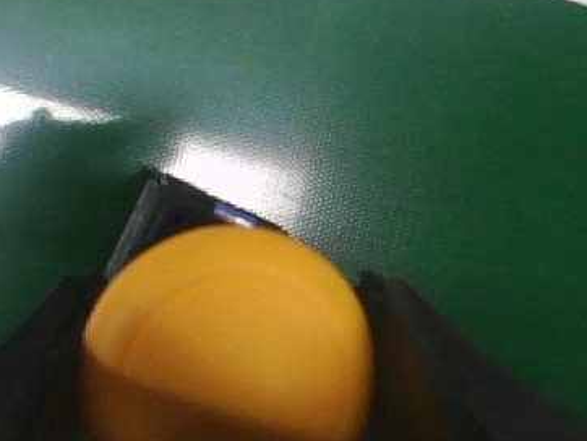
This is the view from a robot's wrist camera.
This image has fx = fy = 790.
(1) The surface at (396, 109) — depth (inches)? Answer in a sentence.
Solution: The surface at (396, 109) appears at a camera distance of 7.3 inches.
(2) Where along the depth axis is the surface at (154, 226), counting from the camera (inches)? Answer in a sentence.
Solution: From where the picture was taken, the surface at (154, 226) is about 5.6 inches away.
(3) please estimate depth for the surface at (52, 36)
Report lengths in inches. Answer in a sentence.
Solution: The camera depth at the surface at (52, 36) is 6.6 inches.
(4) From this vantage point, how far off is the surface at (164, 380) (inches)? Answer in a sentence.
Solution: Relative to the camera, the surface at (164, 380) sits at a depth of 4.2 inches.
(5) Is it the surface at (312, 281) or the surface at (15, 396) that's closer to the camera? Answer in a sentence.
Solution: Comparing how far the surface at (312, 281) and the surface at (15, 396) are from the camera, the nearer is the surface at (15, 396).
(6) What's the distance from my viewpoint to the surface at (216, 357) (inches)? Answer in a sentence.
Solution: Looking through the camera, the surface at (216, 357) is about 4.2 inches away.
(7) Can you measure the surface at (154, 226) to the surface at (52, 36) (inches)? Answer in a sentence.
Solution: The surface at (52, 36) lies at a distance from the surface at (154, 226) of about 2.2 inches.
(8) how far the surface at (312, 281) from the surface at (164, 380)
Report lengths in inches. Answer in a sentence.
Solution: The segment joining the surface at (312, 281) and the surface at (164, 380) has a length of 1.0 inches.
